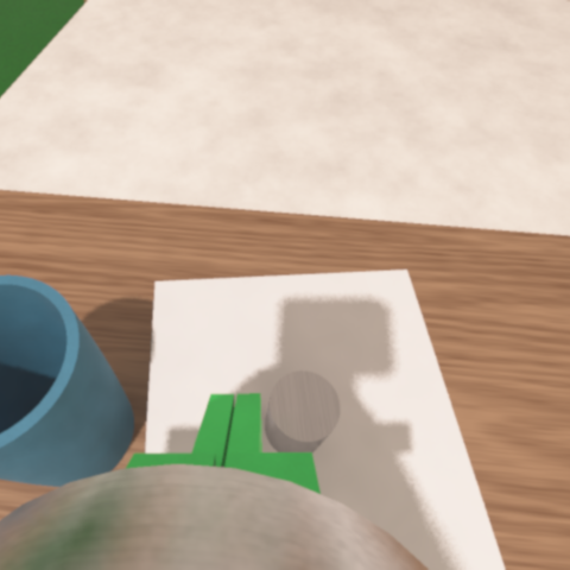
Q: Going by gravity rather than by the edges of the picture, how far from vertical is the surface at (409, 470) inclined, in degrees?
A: roughly 90 deg
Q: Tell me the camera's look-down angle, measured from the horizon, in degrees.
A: roughly 58 deg
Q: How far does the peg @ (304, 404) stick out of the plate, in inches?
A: roughly 1.5 inches
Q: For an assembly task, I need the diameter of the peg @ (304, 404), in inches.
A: roughly 1.1 inches
